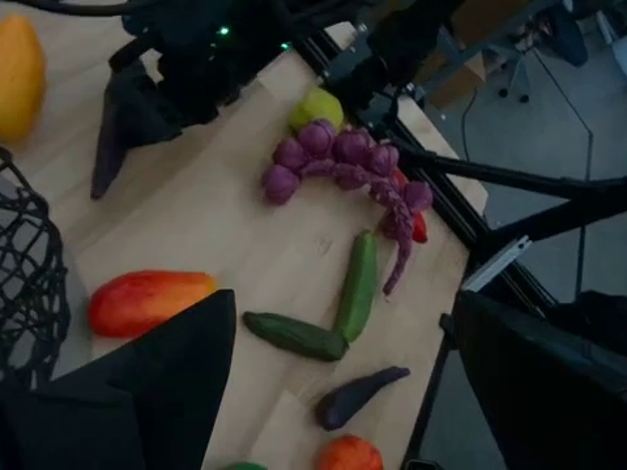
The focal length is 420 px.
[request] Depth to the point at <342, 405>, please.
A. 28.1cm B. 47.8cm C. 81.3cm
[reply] B.
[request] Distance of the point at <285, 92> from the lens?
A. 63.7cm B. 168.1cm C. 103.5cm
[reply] A.
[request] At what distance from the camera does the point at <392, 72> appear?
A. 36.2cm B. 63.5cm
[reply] B.
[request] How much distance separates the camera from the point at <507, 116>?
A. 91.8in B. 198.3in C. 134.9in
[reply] C.
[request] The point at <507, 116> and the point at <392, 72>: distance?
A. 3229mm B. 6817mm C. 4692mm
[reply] A.
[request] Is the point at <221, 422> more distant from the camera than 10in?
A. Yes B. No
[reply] A.
